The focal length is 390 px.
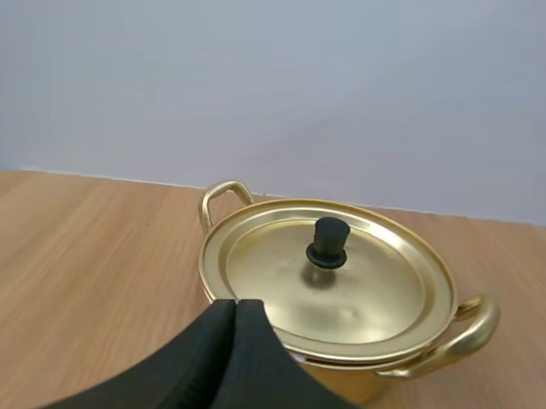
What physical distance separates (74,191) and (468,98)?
45.3 centimetres

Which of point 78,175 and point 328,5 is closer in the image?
point 328,5

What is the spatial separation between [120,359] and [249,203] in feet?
0.470

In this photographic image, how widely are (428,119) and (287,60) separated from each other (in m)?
0.169

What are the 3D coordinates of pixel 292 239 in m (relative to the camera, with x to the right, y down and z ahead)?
(0.013, 0.024, 0.273)

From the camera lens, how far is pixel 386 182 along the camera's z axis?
47.7 centimetres

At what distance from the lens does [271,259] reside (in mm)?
251

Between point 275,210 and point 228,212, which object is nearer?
point 275,210

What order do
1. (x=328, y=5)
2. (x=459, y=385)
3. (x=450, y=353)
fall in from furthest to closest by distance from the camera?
(x=328, y=5), (x=459, y=385), (x=450, y=353)

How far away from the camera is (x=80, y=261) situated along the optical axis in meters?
0.350

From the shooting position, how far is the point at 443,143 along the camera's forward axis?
0.449 metres

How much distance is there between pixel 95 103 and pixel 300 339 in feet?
1.246

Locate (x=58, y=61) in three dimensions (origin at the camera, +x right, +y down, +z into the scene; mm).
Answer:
(-230, -153, 427)

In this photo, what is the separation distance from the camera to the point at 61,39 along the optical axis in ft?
1.361

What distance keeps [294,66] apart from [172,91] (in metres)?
0.136

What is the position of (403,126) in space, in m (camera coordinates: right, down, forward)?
(0.146, -0.088, 0.441)

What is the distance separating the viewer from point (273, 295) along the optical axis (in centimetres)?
22.1

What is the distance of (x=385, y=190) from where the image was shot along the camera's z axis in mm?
483

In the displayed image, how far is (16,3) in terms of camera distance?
1.310 ft

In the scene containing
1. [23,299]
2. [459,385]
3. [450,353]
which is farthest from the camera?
[23,299]

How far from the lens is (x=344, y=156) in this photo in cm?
46.4

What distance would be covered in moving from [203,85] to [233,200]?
13.5 centimetres

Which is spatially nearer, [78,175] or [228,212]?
[228,212]
